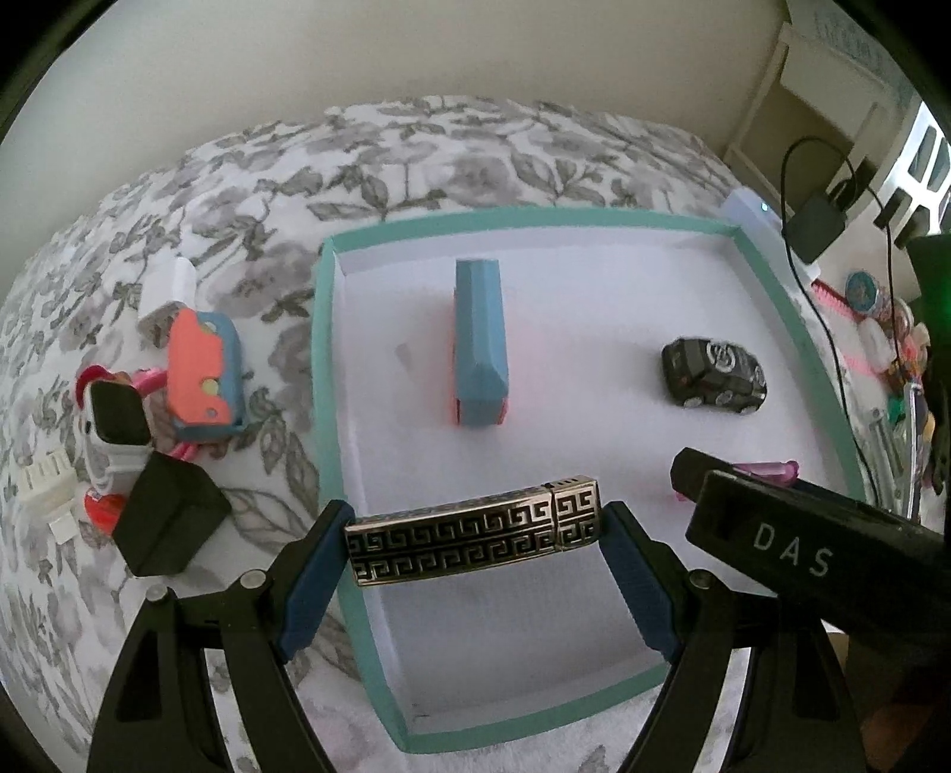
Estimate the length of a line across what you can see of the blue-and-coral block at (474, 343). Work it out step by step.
Real size ≈ 1.9 cm
Opposite edges: (454, 343), (506, 343)
Size in the image = 506 − 454 = 52 px
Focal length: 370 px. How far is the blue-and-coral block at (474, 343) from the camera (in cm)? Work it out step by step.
Distance = focal length × real size / size in the image = 370 × 1.9 / 52 = 13.5 cm
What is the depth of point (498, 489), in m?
0.149
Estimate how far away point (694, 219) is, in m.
0.195
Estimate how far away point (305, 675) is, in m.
0.114
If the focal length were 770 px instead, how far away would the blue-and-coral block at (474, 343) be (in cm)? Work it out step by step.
Distance = focal length × real size / size in the image = 770 × 1.9 / 52 = 28.1 cm
